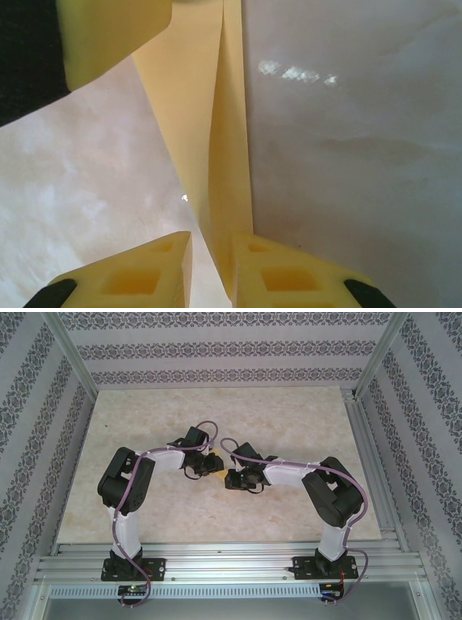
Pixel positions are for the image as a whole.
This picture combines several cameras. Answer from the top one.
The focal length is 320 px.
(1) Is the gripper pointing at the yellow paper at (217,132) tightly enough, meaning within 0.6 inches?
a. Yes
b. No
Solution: b. No
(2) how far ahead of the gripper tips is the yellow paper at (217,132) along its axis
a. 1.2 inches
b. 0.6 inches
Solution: b. 0.6 inches
